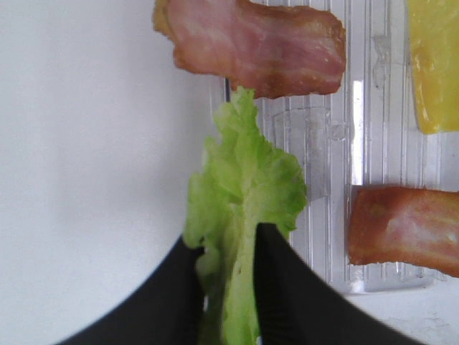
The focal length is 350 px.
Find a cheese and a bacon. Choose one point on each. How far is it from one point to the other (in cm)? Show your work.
Cheese: at (434, 18), depth ≈ 17.9 cm
Bacon: at (402, 224), depth ≈ 19.7 cm
Difference in the image plane ≈ 10.7 cm
Depth difference = 19.7 - 17.9 = 1.8 cm
Total distance = √(difference in the image plane² + depth difference²) = √(10.7² + 1.8²) = 10.9 cm
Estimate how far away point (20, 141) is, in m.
0.17
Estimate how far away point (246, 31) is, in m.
0.17
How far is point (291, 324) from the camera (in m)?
0.07
